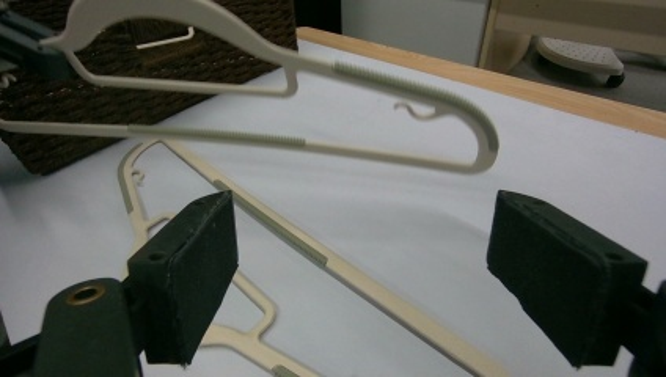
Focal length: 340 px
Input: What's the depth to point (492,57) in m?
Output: ~1.450 m.
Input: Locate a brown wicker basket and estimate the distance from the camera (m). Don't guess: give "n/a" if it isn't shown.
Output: (272,18), 0.469 m
